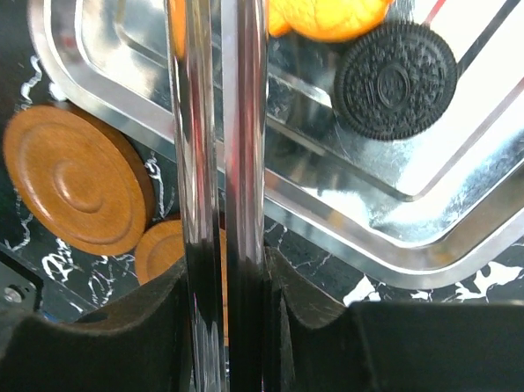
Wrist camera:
### Tearing strips off a print of this image starting at its bottom, which of the orange fish-shaped sweet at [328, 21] or the dark round biscuit is torn away first?
A: the dark round biscuit
B: the orange fish-shaped sweet
A

### A graduated filter darkens the photo progressively toward its top edge. Which of the orange fish-shaped sweet or the dark round biscuit gets darkened more?
A: the dark round biscuit
B: the orange fish-shaped sweet
B

